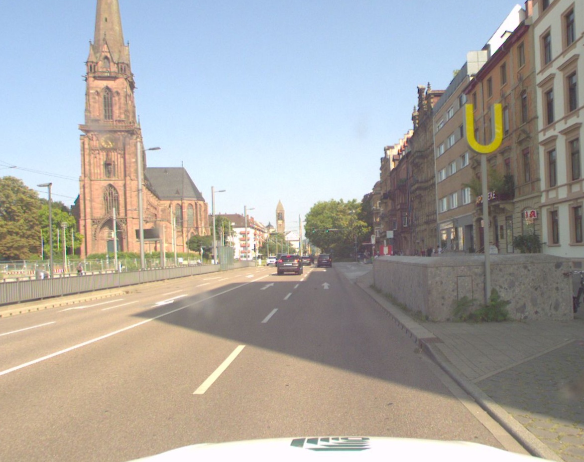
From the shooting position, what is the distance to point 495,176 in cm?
3280

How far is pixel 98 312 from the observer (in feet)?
51.3

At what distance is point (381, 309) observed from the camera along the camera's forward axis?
1330 cm

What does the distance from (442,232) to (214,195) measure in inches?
992

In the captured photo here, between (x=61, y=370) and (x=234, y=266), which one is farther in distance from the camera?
(x=234, y=266)

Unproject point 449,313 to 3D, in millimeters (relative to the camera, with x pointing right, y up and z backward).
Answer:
(3327, -1715, -9843)

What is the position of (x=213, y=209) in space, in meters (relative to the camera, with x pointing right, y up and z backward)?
(-7.92, 2.12, -50.83)

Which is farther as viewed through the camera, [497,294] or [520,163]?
[520,163]

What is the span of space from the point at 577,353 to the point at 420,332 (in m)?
2.59

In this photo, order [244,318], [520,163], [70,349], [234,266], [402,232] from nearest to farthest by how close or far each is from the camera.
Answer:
[70,349], [244,318], [520,163], [234,266], [402,232]

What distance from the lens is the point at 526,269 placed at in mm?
9808

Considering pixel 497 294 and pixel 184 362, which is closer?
pixel 184 362

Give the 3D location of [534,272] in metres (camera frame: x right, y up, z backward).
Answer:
(5.11, -0.86, -9.80)

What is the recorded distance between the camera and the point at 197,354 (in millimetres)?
7751

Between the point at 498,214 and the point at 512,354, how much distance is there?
3156 cm

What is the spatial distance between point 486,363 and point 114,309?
13.1 meters

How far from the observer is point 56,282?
67.6 feet

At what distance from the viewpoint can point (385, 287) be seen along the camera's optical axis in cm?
1707

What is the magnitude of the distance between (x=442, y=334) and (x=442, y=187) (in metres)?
46.9

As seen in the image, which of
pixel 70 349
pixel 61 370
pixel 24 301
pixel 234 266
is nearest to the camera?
pixel 61 370

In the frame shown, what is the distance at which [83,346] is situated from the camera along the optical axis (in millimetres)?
8738

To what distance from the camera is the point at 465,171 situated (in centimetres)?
4368

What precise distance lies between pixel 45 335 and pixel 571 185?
992 inches
